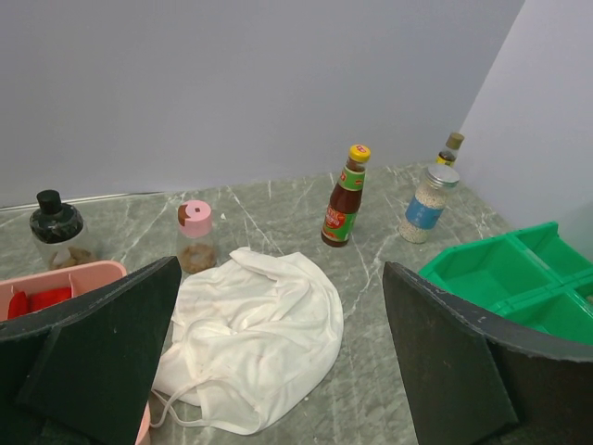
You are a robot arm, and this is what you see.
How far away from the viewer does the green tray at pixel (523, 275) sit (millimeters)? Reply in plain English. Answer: In camera coordinates, the green tray at pixel (523, 275) has a depth of 605 millimeters.
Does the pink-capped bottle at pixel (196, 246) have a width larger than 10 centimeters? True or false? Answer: False
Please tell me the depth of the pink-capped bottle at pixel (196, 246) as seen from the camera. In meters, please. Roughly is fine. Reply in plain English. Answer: The range from the camera to the pink-capped bottle at pixel (196, 246) is 0.54 meters.
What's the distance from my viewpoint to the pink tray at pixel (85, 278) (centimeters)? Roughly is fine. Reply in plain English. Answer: From the viewpoint of this photo, the pink tray at pixel (85, 278) is 46 centimeters away.
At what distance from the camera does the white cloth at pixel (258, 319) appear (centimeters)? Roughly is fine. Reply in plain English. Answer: The range from the camera to the white cloth at pixel (258, 319) is 51 centimeters.
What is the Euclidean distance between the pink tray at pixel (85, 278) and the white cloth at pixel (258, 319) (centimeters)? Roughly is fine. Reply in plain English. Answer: distance from the pink tray at pixel (85, 278) to the white cloth at pixel (258, 319) is roughly 23 centimeters
